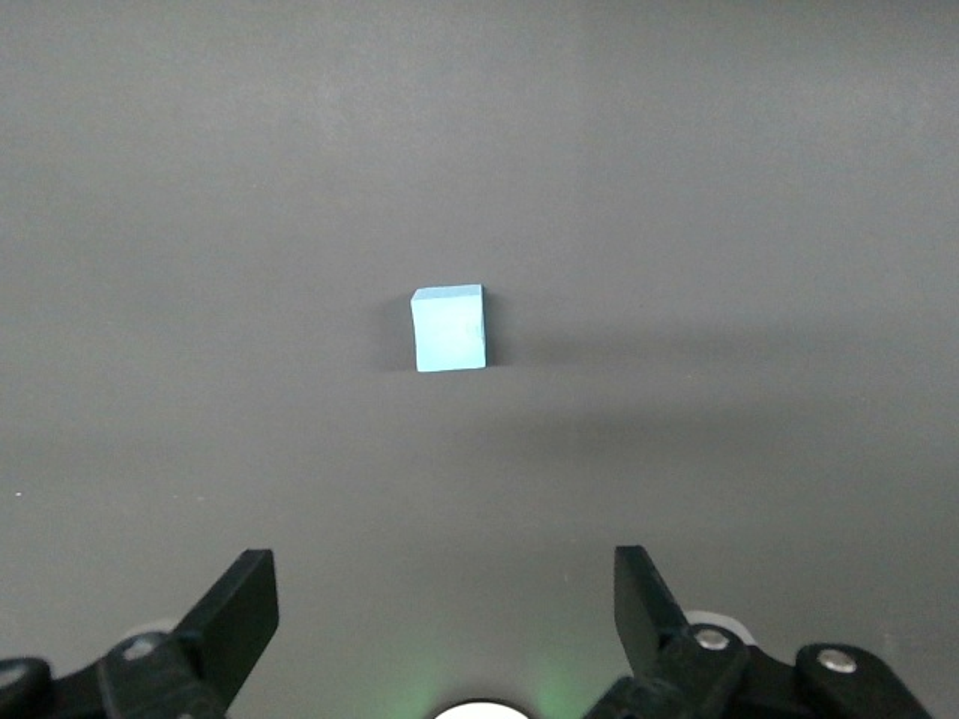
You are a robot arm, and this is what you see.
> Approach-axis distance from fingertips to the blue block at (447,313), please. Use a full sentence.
In the pointing direction, the distance still to close between the jaws and the blue block at (447,313) is 32.1 centimetres.
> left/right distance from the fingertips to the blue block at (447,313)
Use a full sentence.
The lateral move that lines the hand up with the blue block at (447,313) is 2.1 centimetres to the left.
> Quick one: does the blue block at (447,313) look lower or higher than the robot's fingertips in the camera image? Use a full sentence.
The blue block at (447,313) is higher in the camera image.
